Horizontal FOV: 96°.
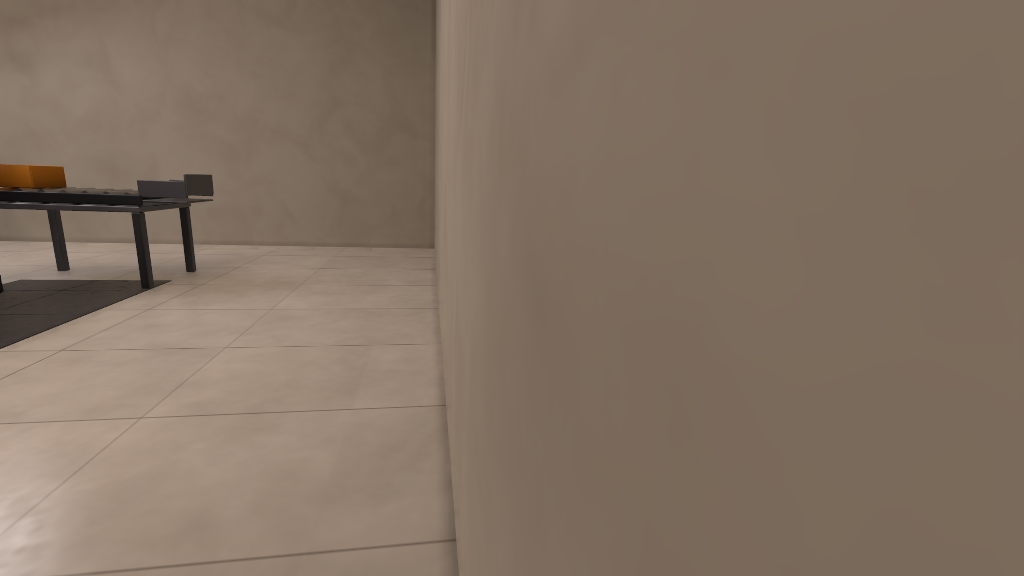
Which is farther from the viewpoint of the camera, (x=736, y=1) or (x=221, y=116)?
(x=221, y=116)

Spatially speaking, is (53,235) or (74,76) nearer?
(53,235)

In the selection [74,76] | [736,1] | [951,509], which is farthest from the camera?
[74,76]

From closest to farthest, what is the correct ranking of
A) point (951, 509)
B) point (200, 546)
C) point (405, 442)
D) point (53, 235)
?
point (951, 509), point (200, 546), point (405, 442), point (53, 235)

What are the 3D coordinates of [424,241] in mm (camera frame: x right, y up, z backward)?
(-934, 497, -4962)

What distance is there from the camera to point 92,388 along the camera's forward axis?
1555 mm

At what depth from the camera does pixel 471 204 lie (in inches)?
25.42

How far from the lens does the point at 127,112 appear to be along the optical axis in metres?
4.241

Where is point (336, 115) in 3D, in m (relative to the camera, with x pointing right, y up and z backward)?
(-1.716, 1.686, -4.542)

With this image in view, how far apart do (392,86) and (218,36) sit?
5.135ft

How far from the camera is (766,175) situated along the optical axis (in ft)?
0.267

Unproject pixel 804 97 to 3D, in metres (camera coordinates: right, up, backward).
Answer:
(0.046, 0.030, -0.073)

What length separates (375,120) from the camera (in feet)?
15.130

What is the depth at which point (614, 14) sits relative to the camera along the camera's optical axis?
5.84 inches

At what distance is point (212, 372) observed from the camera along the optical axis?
1.717 meters

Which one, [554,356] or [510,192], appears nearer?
[554,356]

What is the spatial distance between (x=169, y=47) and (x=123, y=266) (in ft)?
7.047

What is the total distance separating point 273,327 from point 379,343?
57.9 centimetres

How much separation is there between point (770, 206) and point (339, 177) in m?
5.047

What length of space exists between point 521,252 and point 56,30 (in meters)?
5.854

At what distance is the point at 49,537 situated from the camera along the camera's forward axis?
930 mm

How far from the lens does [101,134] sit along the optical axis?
13.929 feet

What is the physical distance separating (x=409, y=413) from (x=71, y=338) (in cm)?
165.0
